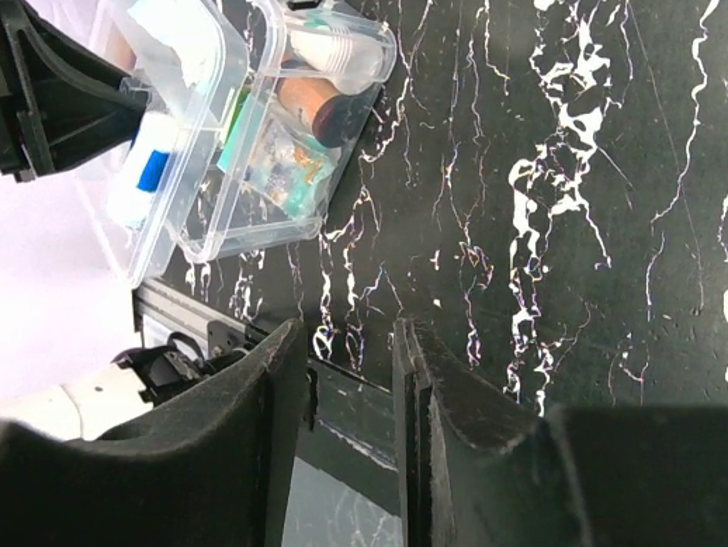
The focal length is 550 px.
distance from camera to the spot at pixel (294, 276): 561 millimeters
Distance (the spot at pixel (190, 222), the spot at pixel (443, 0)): 245 millimeters
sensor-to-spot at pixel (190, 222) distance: 421 millimeters
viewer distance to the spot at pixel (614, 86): 315 millimeters
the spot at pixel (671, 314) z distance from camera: 316 millimeters
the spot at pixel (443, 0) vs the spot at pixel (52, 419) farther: the spot at pixel (52, 419)
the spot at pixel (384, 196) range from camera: 456 millimeters
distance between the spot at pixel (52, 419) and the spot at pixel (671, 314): 477 millimeters
